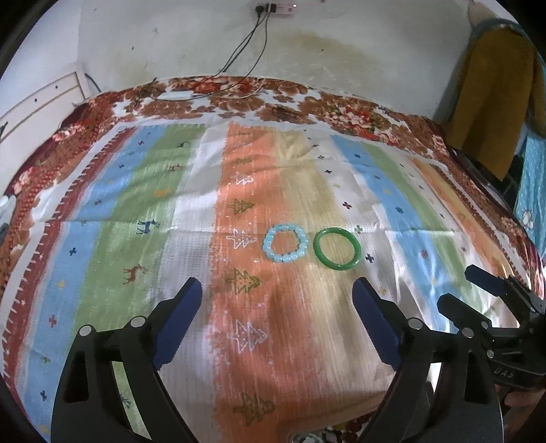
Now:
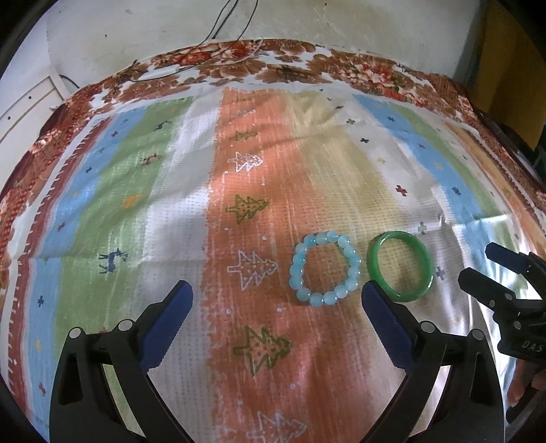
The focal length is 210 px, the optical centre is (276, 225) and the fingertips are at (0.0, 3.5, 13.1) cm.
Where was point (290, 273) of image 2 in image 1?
[263, 243]
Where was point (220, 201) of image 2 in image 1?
[224, 201]
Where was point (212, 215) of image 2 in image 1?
[219, 208]
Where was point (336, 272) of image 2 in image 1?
[292, 246]
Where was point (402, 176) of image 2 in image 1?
[350, 196]
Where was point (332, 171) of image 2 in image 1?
[299, 190]
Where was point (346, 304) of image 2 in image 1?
[296, 263]
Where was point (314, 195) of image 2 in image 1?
[284, 203]
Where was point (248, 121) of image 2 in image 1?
[246, 151]
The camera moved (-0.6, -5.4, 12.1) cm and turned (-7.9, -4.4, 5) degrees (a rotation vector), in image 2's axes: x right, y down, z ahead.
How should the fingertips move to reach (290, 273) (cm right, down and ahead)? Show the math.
Same point in image 1: (263, 243)
Lens distortion: small
With the camera's turn undone = (263, 243) rotated by (7.9, 4.4, -5) degrees = (280, 214)
Parallax in y = 214 - 273 = -59 px
Pixels from centre = 214 - 225 = -11 px
Depth = (focal length * move down - pixels from centre * move ahead) / parallax = (210 * (-5.4) - (-11) * 12.1) / (-59) = (-1134 - (-133.1)) / (-59) = -1000.9 / (-59) = 17.0 cm
Right of the camera = (x - centre x) * depth / focal length = (290 - 276) * 17.0 / 210 = 1.1 cm
Down from the camera = (y - centre y) * depth / focal length = (273 - 225) * 17.0 / 210 = 3.9 cm
From the fingertips = (right, down, depth) - fingertips = (1.1, 3.9, 17.0) - (0.0, 3.5, 13.1) = (1.1, 0.4, 3.9) cm
Between the fingers? no
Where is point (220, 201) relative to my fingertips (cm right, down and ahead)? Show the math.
Same point in image 1: (224, 201)
Lens distortion: small
With the camera's turn undone = (224, 201) rotated by (7.9, 4.4, -5) degrees = (237, 176)
Parallax in y = 176 - 201 = -25 px
Pixels from centre = 176 - 225 = -49 px
Depth = (focal length * move down - pixels from centre * move ahead) / parallax = (210 * (-5.4) - (-49) * 12.1) / (-25) = (-1134 - (-592.9)) / (-25) = -541.1 / (-25) = 21.6 cm
Right of the camera: about -5.9 cm
Down from the camera: about -2.5 cm
From the fingertips = (right, down, depth) - fingertips = (-5.9, -2.5, 21.6) - (0.0, 3.5, 13.1) = (-5.9, -6.0, 8.5) cm
Between the fingers? no
